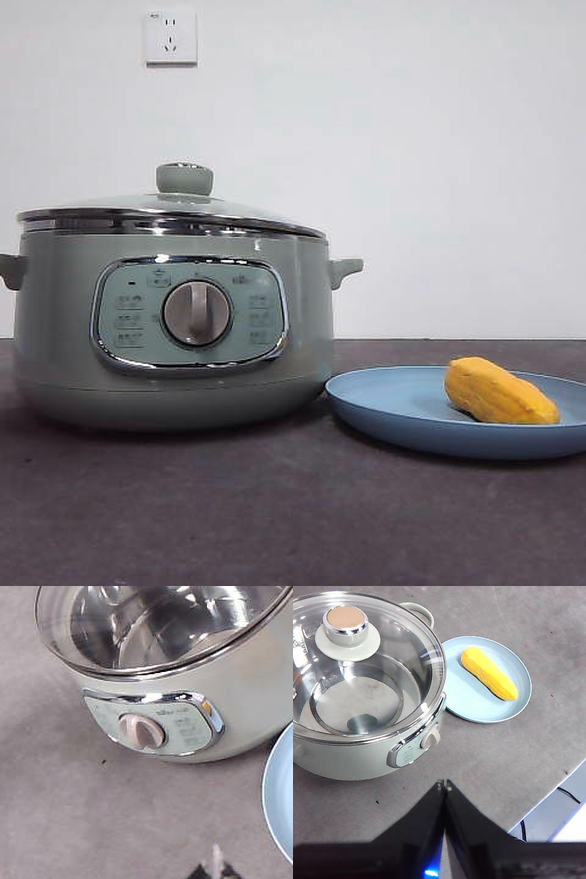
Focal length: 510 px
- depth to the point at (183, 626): 0.53 m
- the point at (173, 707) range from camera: 0.38 m
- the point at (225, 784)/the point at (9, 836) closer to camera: The point at (225, 784)
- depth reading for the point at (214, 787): 0.46 m
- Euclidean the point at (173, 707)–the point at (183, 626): 0.17 m
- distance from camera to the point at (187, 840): 0.44 m
